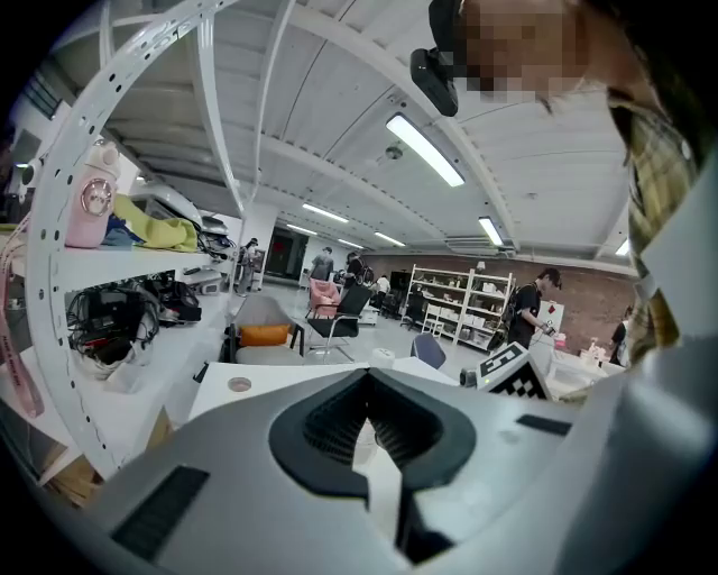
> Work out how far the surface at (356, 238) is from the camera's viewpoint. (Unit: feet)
17.6
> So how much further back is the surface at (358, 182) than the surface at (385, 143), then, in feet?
3.3
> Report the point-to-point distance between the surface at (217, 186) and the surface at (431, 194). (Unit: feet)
10.4
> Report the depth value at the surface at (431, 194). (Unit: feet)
9.2
